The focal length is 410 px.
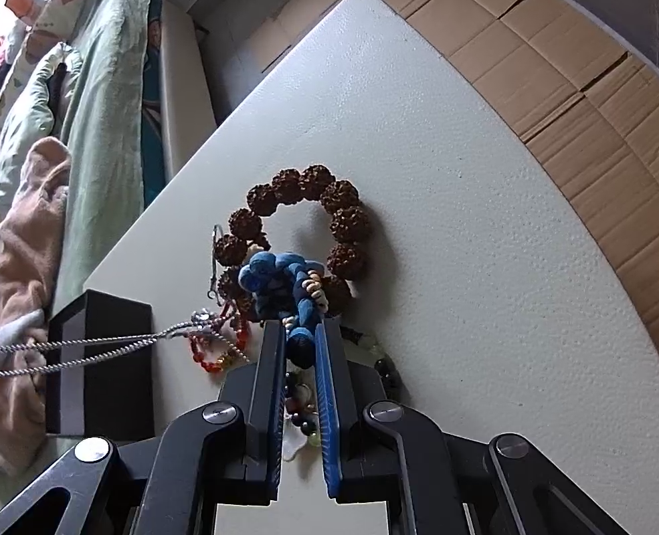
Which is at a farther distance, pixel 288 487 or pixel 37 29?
pixel 37 29

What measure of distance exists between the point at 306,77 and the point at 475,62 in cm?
56.6

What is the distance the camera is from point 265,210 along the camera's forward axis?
226mm

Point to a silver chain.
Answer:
(22,371)

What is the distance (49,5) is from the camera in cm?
113.8

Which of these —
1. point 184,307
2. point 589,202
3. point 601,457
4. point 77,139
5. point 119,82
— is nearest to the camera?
point 601,457

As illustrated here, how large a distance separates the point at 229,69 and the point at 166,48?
27.1 cm

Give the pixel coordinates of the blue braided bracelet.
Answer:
[284, 277]

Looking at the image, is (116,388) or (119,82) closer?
(116,388)

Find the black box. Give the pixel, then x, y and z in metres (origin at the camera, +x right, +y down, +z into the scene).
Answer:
(118,399), at (-0.153, 0.102, 0.266)

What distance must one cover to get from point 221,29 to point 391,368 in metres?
1.580

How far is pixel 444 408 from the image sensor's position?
0.520 feet

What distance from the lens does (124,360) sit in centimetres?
28.3

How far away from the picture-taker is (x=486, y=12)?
67.2cm

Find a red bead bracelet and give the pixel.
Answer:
(218, 365)

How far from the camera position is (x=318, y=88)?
0.820 feet

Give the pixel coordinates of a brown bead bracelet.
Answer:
[297,183]

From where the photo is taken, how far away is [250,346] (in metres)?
0.238

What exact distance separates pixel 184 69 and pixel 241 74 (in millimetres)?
211

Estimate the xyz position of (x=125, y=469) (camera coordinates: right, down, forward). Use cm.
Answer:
(-3.8, 4.1, 6.7)

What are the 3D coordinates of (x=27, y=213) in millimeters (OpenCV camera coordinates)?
(-483, -76, 529)

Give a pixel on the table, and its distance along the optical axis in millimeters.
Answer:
(491, 270), 159 millimeters

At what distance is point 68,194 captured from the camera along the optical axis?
0.573 m
